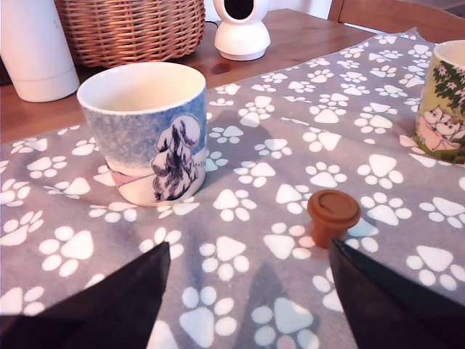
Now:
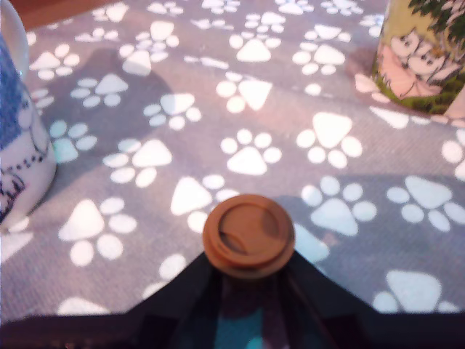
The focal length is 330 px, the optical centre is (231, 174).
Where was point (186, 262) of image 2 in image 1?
[287, 227]
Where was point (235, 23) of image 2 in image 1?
[312, 99]
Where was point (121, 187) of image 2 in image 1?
[245, 185]
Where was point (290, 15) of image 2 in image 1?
[352, 95]
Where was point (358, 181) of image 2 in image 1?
[400, 197]
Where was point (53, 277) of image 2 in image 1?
[212, 225]
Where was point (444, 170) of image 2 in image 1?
[460, 195]
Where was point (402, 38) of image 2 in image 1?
[431, 111]
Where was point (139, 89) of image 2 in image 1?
[250, 135]
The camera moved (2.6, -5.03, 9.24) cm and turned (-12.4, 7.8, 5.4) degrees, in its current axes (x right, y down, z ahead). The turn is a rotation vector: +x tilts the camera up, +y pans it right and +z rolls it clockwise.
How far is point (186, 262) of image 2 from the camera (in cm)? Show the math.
Match in image 1: (287, 227)
Lens distortion: small
Without the rotation = (287, 227) rotated by (12.4, -7.8, -5.4) degrees = (242, 152)
Parallax in y = 152 − 262 = -110 px
Pixels from centre = 152 − 174 = -22 px
Depth = (focal length × move down − pixels from centre × move ahead) / parallax = (330 × (-5.03) − (-22) × 9.24) / (-110) = (-1659.9 − (-203.28)) / (-110) = -1456.62 / (-110) = 13.2 cm
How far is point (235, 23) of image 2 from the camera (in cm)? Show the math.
Match in image 1: (312, 99)
Lens distortion: small
Without the rotation = (312, 99) rotated by (12.4, -7.8, -5.4) degrees = (259, 16)
Parallax in x = 259 − 235 = 24 px
Pixels from centre = 259 − 231 = 28 px
Depth = (focal length × move right − pixels from centre × move ahead) / parallax = (330 × 2.6 − 28 × 9.24) / 24 = (858 − 258.72) / 24 = 599.28 / 24 = 25.0 cm
